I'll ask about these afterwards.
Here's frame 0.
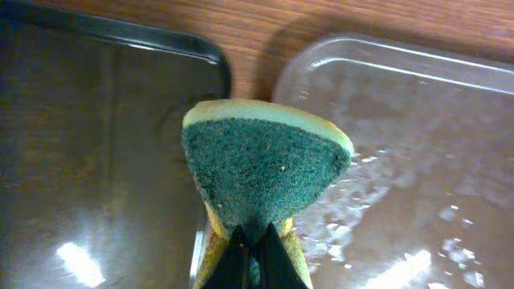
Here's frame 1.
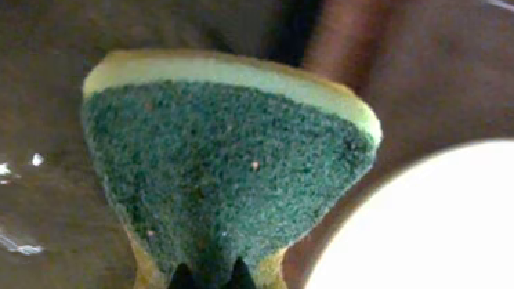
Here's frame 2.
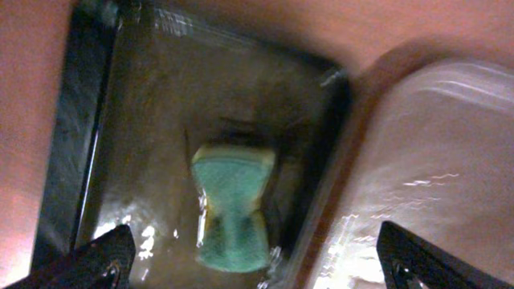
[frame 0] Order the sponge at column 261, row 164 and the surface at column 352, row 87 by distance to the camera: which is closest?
The sponge at column 261, row 164.
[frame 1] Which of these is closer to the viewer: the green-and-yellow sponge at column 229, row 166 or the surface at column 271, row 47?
The green-and-yellow sponge at column 229, row 166.
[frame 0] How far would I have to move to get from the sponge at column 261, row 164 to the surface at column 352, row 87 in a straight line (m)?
0.130 metres.
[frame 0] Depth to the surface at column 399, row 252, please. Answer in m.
0.217 metres.
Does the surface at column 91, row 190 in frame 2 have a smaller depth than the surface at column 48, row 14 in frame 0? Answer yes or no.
No.
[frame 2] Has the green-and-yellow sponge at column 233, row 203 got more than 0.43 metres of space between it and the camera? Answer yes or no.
No.
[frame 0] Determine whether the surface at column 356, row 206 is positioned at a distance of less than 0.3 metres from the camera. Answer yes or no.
Yes.
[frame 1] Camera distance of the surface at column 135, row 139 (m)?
0.087 metres.
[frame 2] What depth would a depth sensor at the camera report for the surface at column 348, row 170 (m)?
0.208 metres.
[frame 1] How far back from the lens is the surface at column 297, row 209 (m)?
0.097 metres.
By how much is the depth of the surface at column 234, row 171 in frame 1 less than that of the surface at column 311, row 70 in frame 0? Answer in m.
0.098 metres.
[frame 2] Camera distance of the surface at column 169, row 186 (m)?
0.217 metres.
